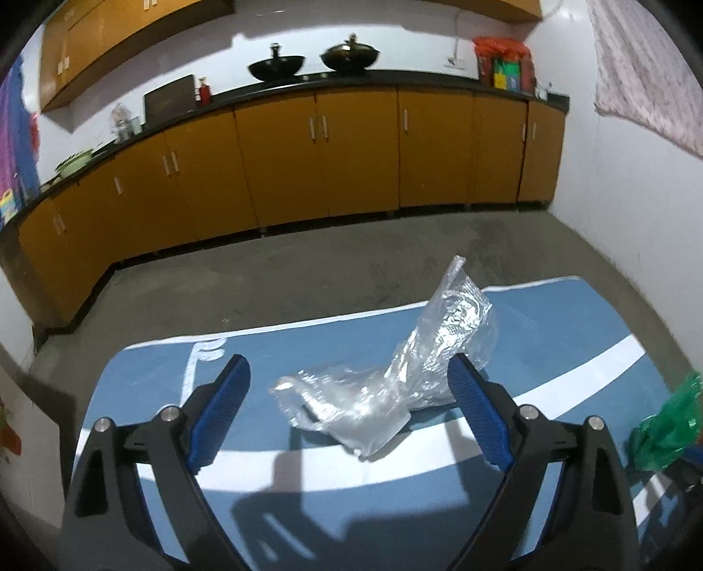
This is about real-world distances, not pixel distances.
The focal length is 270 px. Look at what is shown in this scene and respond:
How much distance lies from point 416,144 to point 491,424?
133.1 centimetres

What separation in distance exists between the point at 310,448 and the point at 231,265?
1.226 metres

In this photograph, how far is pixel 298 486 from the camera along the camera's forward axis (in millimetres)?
119

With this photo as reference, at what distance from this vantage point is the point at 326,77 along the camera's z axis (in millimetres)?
1016

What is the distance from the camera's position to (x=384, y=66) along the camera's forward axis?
1265mm

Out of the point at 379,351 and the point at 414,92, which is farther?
the point at 414,92

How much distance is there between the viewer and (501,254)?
1.111 metres

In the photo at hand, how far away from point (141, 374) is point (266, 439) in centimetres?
14.2

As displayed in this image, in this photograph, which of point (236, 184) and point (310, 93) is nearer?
point (310, 93)

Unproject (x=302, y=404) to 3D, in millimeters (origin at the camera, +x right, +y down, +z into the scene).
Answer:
(-24, 58, 124)

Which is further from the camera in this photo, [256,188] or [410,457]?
[256,188]

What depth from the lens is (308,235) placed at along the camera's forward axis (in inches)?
53.65

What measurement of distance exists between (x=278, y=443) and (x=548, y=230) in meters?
1.722

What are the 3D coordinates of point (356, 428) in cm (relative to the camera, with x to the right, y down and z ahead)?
(0.3, 6.9, 11.9)

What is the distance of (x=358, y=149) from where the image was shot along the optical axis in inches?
44.90

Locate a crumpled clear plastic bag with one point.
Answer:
(395, 381)

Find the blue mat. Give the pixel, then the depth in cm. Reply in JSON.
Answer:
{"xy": [571, 334], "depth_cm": 17.3}

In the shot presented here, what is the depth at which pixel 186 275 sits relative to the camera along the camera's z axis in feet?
3.916

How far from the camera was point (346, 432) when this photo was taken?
0.390ft
